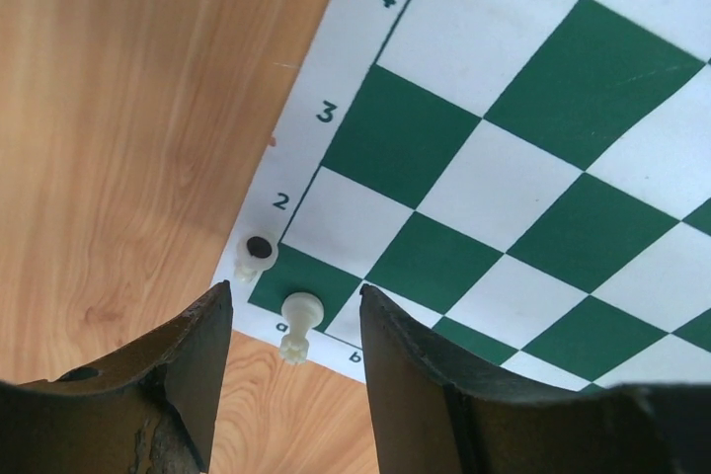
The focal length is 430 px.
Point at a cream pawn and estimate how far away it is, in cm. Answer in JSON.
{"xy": [301, 326], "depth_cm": 17.9}
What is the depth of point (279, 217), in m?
0.161
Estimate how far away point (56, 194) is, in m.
0.175
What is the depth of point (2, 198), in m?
0.181
